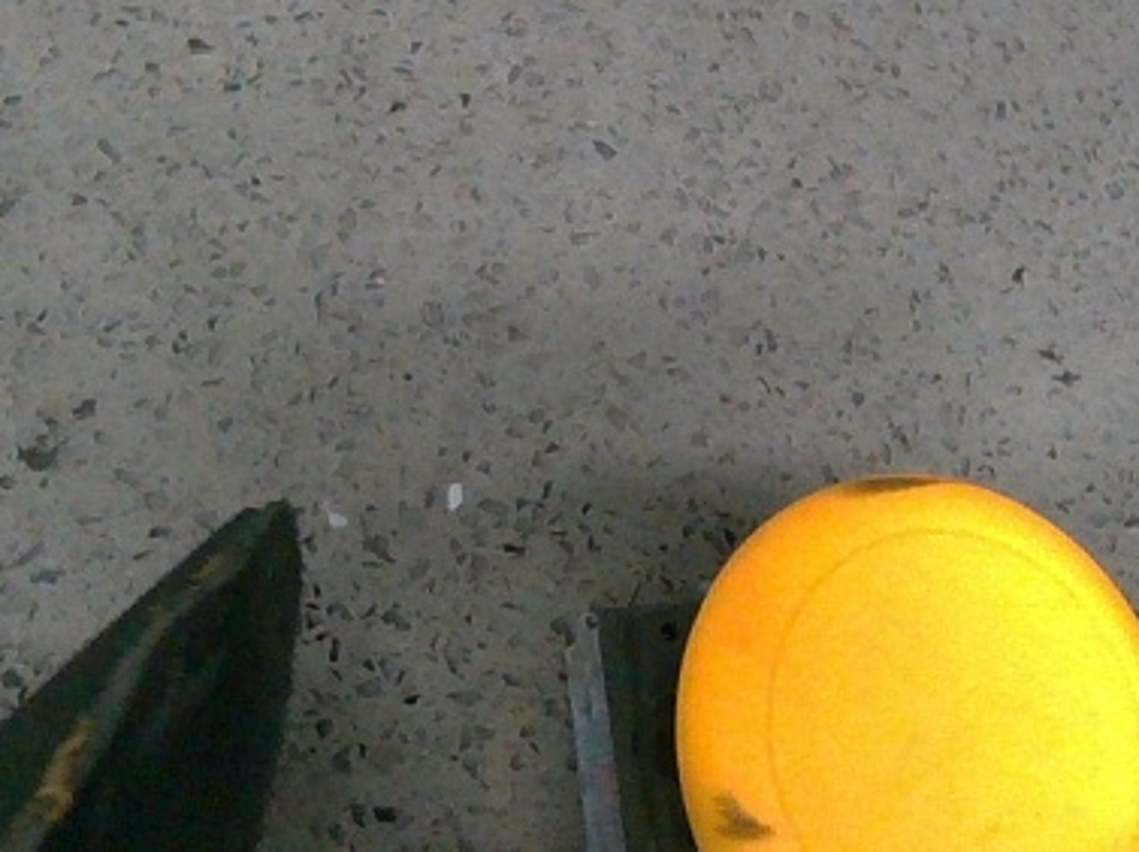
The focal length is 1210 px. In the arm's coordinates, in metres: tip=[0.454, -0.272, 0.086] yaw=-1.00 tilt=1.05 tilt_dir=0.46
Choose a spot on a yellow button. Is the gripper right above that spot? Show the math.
Yellow button: at (932, 738)
Going straight down, the gripper lands at: (604, 626)
Gap right in the image ≈ 0.012 m
Gap up in the image ≈ -0.018 m
Image right, in the arm's axes = (cos(yaw), sin(yaw)) = (cos(-1.00), sin(-1.00)) = (0.540, -0.841)
Image up, in the arm's axes = (-sin(yaw), cos(yaw)) = (0.841, 0.540)
Move = gap right × image right + gap up × image up = 0.012 × (0.540, -0.841) + (-0.018) × (0.841, 0.540) = (-0.009, -0.020) m
Target = tip + move = (0.454, -0.272) + (-0.009, -0.020) = (0.445, -0.292) m
Distance to move = √((-0.009)² + (-0.020)²) = 0.022 m
Lined up (within 0.02 m)? 0.022 ≥ 0.02, so no
